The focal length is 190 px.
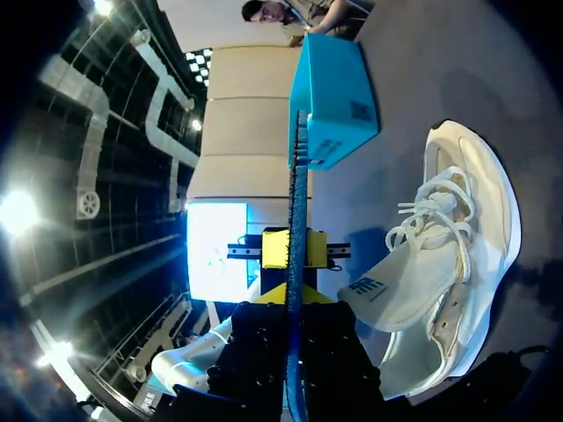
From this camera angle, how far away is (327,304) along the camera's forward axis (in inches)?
3.13

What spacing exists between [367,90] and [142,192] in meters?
5.601

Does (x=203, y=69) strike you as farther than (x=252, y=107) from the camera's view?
Yes

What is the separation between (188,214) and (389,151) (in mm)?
1892

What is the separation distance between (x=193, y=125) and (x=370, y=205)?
6.376 meters

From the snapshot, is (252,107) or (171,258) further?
(171,258)

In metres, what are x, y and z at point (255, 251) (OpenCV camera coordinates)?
(-0.041, 0.037, 0.193)

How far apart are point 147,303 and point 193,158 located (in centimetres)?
494.8

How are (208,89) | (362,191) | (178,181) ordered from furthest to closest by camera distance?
1. (178,181)
2. (208,89)
3. (362,191)

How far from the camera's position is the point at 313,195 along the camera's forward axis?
86.2 centimetres

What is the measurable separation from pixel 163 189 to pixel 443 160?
6233 mm

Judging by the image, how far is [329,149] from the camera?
1.445ft

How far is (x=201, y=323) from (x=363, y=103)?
766.1 cm

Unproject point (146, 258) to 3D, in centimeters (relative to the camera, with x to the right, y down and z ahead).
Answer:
(-424.6, 122.7, 398.6)

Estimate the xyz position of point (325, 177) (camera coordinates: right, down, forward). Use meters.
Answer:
(0.121, -0.148, 0.680)

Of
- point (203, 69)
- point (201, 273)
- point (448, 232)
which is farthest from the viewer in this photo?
point (203, 69)

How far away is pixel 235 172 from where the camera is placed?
79.04 inches

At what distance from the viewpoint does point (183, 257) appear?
18.704 feet

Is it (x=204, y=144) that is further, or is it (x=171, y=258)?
(x=171, y=258)

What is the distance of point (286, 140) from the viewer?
7.258ft

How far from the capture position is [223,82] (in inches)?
73.98

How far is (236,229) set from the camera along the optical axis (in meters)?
1.794

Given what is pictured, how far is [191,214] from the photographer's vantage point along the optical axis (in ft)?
5.591
